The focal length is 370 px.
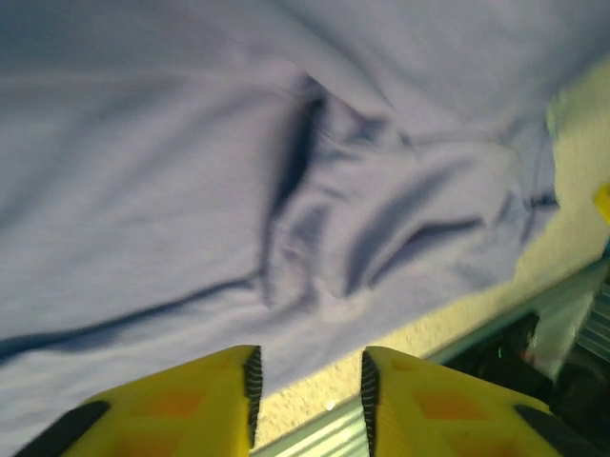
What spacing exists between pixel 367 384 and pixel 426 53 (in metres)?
0.181

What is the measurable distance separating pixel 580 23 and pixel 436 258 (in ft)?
0.643

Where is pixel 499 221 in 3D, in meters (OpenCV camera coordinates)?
(0.165, -0.006, 0.312)

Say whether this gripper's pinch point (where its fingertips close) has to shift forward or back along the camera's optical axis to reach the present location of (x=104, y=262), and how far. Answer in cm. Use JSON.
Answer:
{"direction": "forward", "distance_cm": 6.0}

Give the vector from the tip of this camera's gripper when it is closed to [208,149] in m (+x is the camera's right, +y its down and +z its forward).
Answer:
(-0.042, -0.068, 0.063)

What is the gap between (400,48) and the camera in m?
0.188

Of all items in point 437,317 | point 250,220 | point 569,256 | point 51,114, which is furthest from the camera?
point 569,256

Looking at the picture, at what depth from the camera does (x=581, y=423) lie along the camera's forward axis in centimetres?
32.7

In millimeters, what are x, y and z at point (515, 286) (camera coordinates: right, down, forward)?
(229, 63, 401)

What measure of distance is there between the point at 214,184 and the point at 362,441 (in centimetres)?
31.0

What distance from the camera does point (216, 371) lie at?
7.4 centimetres

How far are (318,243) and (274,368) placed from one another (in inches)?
3.65

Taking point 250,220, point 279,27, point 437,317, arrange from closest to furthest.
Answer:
point 279,27 < point 250,220 < point 437,317

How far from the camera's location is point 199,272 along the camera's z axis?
0.179 meters

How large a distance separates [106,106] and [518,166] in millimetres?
293

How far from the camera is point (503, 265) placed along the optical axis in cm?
35.1

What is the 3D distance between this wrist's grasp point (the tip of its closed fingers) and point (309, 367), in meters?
0.181

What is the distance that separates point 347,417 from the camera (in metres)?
0.319

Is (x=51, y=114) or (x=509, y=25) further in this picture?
(x=509, y=25)

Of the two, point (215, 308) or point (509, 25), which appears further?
point (509, 25)

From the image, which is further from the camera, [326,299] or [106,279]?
[326,299]

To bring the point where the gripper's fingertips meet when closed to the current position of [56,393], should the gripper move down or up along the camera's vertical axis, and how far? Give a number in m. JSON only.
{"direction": "down", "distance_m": 0.041}

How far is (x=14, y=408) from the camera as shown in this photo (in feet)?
0.520

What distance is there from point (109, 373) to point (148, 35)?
0.150 meters

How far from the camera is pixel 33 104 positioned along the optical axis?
0.394 ft

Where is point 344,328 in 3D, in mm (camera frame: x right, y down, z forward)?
(28, 72, 265)

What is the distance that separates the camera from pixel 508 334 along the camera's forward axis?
441 mm
